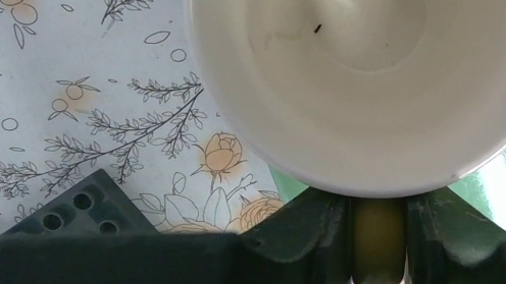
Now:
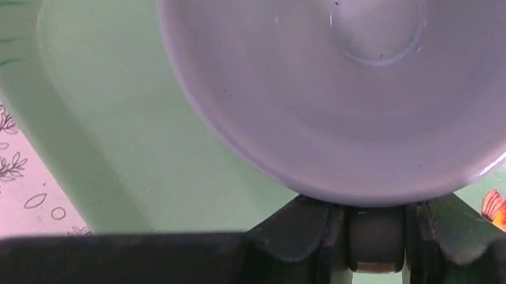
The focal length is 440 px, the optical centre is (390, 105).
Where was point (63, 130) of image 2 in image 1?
out of view
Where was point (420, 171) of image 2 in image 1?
moved
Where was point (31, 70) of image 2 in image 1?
out of view
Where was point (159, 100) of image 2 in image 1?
out of view
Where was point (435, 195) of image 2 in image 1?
on the gripper
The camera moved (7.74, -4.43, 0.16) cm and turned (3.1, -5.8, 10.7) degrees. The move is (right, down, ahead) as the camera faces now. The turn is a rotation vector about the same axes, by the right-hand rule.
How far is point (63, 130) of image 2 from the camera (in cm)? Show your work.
Match in image 1: out of view, so can't triangulate
Depth by eye ~ 18.5 cm
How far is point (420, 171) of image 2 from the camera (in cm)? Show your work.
Match in image 1: it moved, so can't triangulate
Depth by eye ~ 9.6 cm
